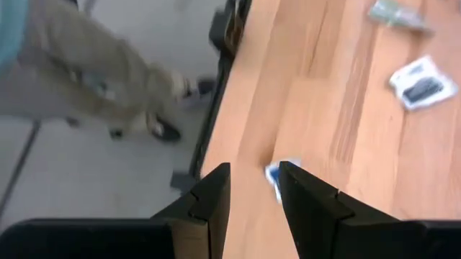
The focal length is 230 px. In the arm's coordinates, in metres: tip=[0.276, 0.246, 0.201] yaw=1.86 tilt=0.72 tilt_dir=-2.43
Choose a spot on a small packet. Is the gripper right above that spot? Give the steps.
Small packet: pixel (423, 86)
Going straight down, the gripper lands at: (293, 188)
Gap right in the image ≈ 0.153 m
Gap up in the image ≈ 0.112 m
Image right, in the arm's axes = (cos(yaw), sin(yaw)) = (cos(1.86), sin(1.86)) = (-0.285, 0.958)
Image up, in the arm's axes = (-sin(yaw), cos(yaw)) = (-0.958, -0.285)
Move = gap right × image right + gap up × image up = 0.153 × (-0.285, 0.958) + 0.112 × (-0.958, -0.285) = (-0.151, 0.115) m
Goal = tip + move = (0.276, 0.246) + (-0.151, 0.115) = (0.125, 0.361) m
Distance to move = √((-0.151)² + 0.115²) = 0.190 m
Lined up (within 0.02 m)? 0.190 ≥ 0.02, so no
